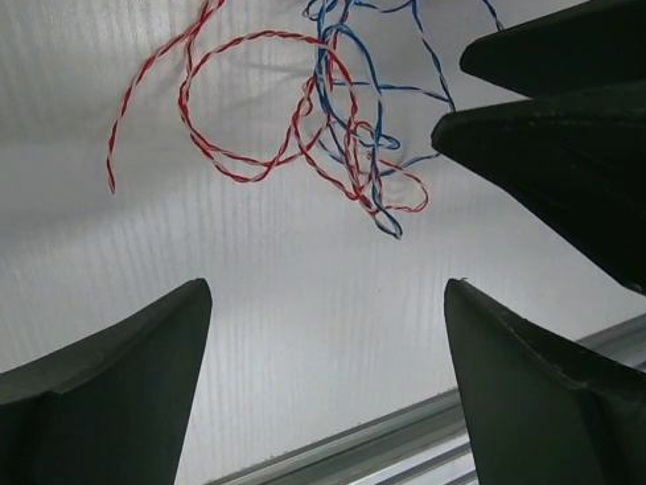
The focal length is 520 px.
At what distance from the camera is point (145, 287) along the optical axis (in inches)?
7.60

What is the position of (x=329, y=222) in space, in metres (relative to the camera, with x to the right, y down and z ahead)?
(0.001, -0.008, 0.220)

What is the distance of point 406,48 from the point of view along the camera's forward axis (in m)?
0.205

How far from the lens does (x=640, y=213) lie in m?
0.144

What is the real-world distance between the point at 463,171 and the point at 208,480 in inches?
7.53

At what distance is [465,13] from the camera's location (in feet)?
0.693

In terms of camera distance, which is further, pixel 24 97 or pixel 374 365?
pixel 374 365

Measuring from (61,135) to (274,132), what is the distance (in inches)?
2.83

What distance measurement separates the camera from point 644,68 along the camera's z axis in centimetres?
16.4

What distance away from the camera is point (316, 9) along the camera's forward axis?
0.598ft

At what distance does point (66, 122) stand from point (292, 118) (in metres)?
0.077

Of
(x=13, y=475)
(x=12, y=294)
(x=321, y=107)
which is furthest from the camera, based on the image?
(x=321, y=107)

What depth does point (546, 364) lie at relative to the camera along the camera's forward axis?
3.32 inches

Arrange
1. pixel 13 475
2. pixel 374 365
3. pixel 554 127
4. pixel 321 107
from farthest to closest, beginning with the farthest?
pixel 374 365 → pixel 321 107 → pixel 554 127 → pixel 13 475

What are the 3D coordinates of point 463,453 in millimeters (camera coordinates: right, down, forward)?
(91, 140, 339)

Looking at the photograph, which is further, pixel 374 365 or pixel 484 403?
pixel 374 365

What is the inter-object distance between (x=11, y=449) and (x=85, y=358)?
2.9 cm

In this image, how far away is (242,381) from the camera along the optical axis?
23.1cm

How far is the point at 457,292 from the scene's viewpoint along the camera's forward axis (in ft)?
0.451

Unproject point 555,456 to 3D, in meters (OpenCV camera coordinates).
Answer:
(0.035, 0.032, 0.077)

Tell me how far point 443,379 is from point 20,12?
26.3 cm

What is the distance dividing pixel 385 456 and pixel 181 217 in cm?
19.8
